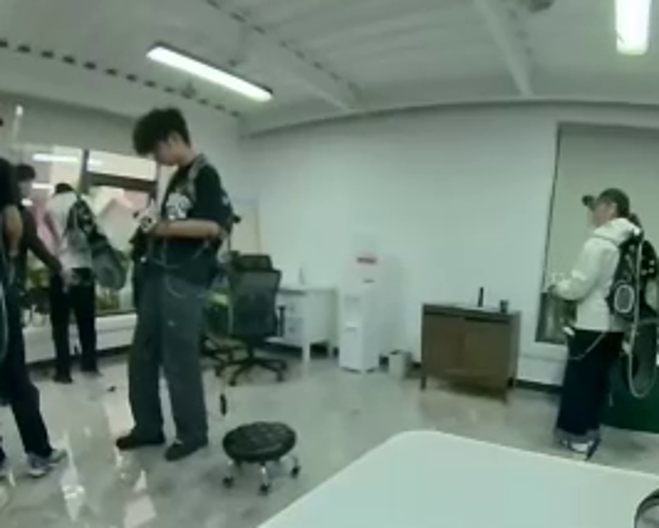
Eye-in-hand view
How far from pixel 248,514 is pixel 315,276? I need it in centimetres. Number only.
332.0

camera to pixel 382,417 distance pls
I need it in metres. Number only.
2.497

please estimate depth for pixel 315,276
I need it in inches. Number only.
184.0

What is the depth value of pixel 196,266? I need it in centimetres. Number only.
198.5

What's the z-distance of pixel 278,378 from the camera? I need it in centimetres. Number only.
347.4

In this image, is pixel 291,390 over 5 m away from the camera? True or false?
False.

